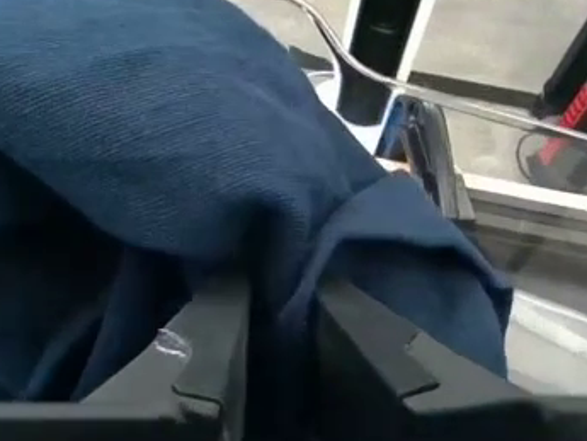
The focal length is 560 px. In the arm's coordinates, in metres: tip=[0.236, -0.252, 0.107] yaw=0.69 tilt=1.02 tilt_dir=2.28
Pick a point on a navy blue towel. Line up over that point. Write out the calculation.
Navy blue towel: at (133, 114)
Spot straight below the gripper: (283, 287)
Offset right in the image ~ -0.025 m
Offset up in the image ~ 0.013 m
Image right, in the arm's axes = (cos(yaw), sin(yaw)) = (cos(0.69), sin(0.69)) = (0.771, 0.637)
Image up, in the arm's axes = (-sin(yaw), cos(yaw)) = (-0.637, 0.771)
Move = offset right * image right + offset up * image up = -0.025 * (0.771, 0.637) + 0.013 * (-0.637, 0.771) = (-0.028, -0.006) m
Target = tip + move = (0.236, -0.252) + (-0.028, -0.006) = (0.208, -0.258) m
Length of the move = sqrt((-0.028)**2 + (-0.006)**2) = 0.029 m
Lined up before moving (within 0.02 m)? 0.029 >= 0.02, so no
